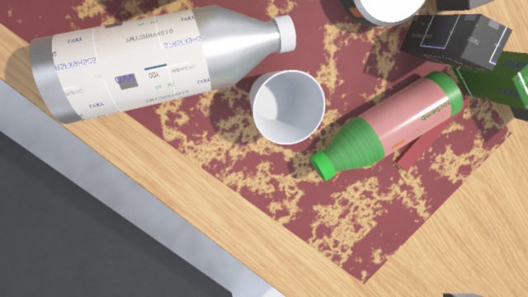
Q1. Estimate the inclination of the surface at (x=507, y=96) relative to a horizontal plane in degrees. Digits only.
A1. 90

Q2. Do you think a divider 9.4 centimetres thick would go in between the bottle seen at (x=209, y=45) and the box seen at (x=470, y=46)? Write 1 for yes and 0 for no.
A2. 1

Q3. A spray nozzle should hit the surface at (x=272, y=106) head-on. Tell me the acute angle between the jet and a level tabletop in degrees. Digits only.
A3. 90

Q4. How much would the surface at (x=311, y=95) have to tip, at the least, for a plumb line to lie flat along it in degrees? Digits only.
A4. 9

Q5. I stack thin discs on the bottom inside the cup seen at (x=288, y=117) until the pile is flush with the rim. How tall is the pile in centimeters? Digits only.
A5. 5.2

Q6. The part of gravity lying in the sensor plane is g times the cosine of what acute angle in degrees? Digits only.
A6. 65

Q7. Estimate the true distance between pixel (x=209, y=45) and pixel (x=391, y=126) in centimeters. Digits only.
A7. 19.6

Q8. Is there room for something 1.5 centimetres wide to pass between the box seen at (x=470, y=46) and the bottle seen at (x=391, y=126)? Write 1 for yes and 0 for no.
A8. 0

